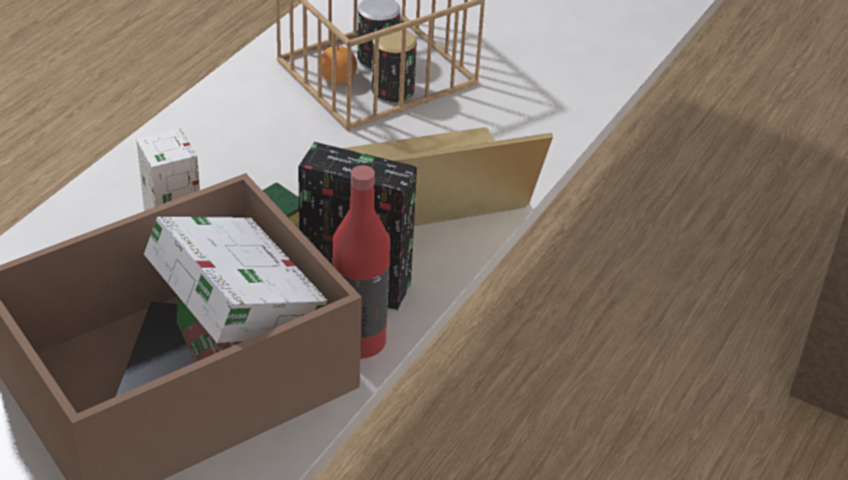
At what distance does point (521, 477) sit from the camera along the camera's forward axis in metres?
2.810

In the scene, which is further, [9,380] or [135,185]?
[135,185]

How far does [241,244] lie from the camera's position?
1931mm

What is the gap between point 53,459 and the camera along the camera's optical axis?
1858mm

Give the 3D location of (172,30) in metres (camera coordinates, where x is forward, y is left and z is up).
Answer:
(3.922, 0.680, 0.566)

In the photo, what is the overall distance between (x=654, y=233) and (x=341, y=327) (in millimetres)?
1633

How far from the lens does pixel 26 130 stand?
11.691 feet

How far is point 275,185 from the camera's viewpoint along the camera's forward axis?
2253 mm

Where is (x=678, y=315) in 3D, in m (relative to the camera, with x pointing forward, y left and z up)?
(3.171, -0.556, -0.165)

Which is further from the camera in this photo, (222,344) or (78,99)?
(78,99)

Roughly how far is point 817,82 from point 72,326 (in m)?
2.475

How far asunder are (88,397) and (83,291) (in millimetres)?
147

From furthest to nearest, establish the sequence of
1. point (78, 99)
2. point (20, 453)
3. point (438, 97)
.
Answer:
point (78, 99) > point (438, 97) > point (20, 453)

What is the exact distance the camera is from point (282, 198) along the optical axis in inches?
87.79

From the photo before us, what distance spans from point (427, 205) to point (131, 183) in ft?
1.562

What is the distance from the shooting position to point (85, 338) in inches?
79.59

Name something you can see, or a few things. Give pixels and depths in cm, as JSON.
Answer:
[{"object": "can", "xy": [394, 66], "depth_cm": 242.3}]

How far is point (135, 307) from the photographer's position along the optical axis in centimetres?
205.7
